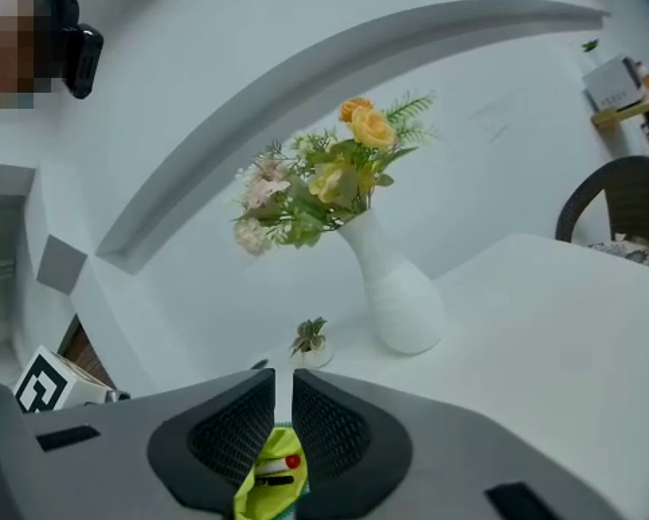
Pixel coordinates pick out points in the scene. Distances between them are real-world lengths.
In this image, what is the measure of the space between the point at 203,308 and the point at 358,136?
0.79 m

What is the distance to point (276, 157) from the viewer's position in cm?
24.6

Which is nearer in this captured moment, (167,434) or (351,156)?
(167,434)

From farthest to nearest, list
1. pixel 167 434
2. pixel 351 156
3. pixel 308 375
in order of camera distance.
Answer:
pixel 351 156
pixel 308 375
pixel 167 434

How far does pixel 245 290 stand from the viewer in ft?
2.24

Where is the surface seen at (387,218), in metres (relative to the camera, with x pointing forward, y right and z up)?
(0.641, 0.202, 0.132)

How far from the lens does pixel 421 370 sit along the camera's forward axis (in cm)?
22.9

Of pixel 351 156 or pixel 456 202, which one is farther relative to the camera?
pixel 456 202

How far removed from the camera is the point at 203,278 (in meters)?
0.68

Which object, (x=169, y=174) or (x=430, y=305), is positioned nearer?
(x=430, y=305)

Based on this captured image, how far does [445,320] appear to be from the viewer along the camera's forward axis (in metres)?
0.29

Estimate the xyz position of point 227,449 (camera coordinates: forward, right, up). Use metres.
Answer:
(0.051, -0.032, -0.070)

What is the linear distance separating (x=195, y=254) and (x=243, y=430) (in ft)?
2.53

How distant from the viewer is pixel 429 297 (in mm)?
252

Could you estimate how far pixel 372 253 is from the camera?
0.850 feet

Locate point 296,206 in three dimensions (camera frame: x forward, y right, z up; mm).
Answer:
(247, -34, 67)

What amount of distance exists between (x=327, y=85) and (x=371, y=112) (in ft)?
2.14

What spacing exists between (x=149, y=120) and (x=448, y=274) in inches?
40.06

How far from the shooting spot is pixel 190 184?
0.65m

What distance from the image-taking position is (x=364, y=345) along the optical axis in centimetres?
35.3

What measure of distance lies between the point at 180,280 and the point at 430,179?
3.244ft

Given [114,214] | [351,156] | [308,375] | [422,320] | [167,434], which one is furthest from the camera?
[114,214]

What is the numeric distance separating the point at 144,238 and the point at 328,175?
905mm
